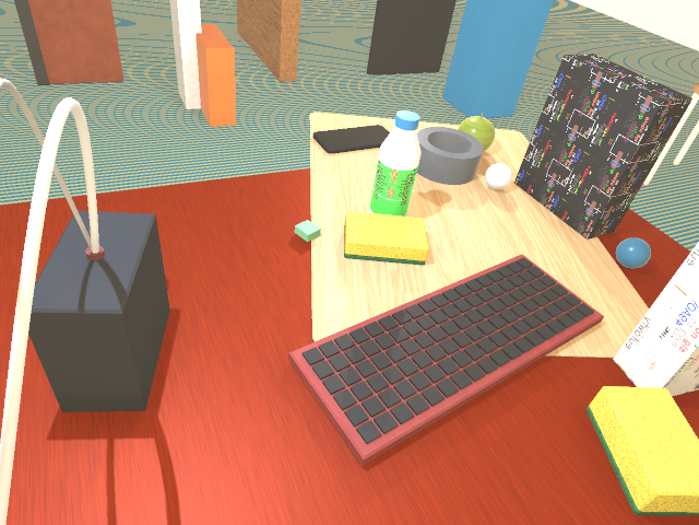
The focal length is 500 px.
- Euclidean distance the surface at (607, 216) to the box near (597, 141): 11.0 cm
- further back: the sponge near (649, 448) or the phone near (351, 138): the phone
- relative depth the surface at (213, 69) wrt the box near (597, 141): 136.2 cm
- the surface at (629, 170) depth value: 67.2 cm
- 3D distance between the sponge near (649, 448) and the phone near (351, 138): 64.2 cm
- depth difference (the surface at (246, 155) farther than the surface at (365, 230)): 141.4 cm
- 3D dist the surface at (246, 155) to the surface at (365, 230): 153.5 cm
